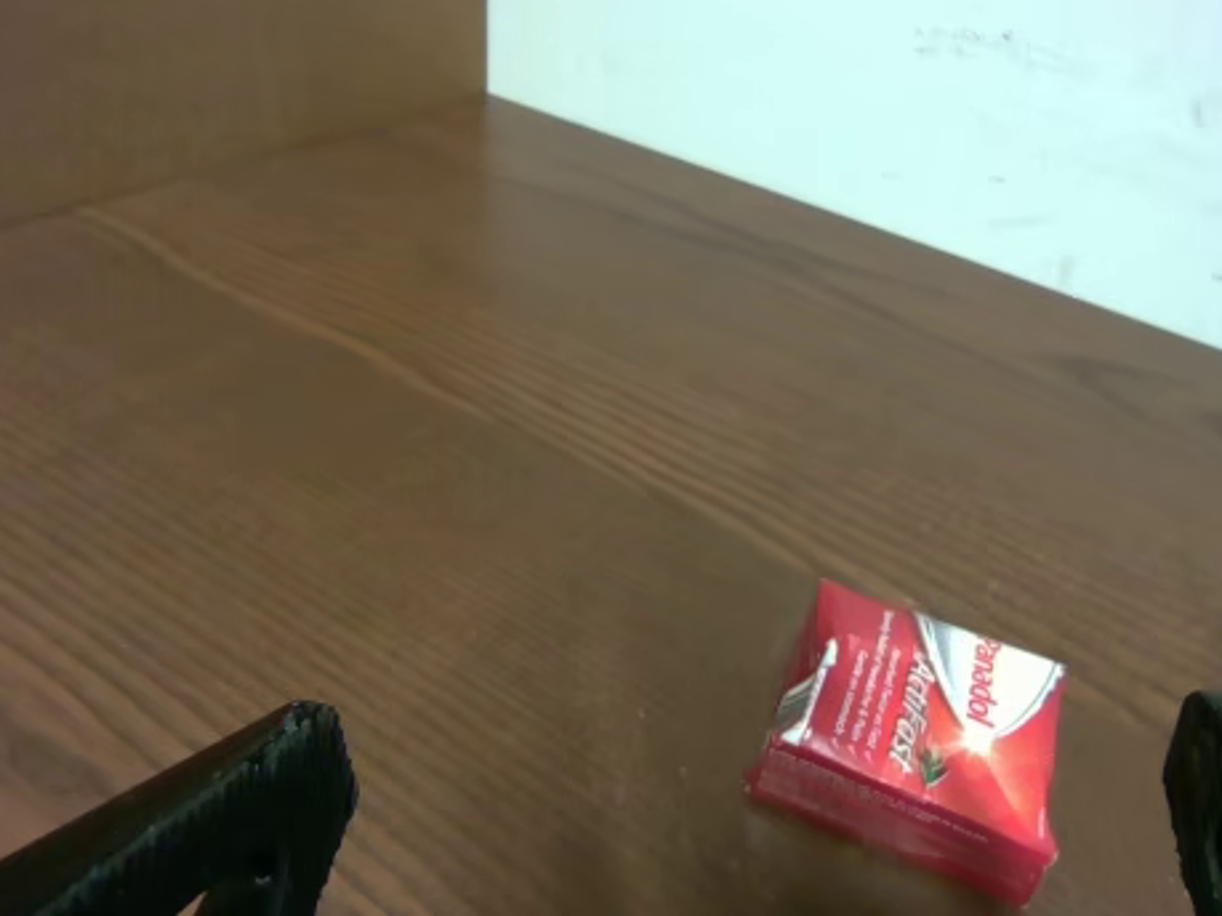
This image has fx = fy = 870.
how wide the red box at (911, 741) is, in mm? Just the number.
78

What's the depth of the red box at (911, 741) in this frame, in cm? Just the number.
24.8

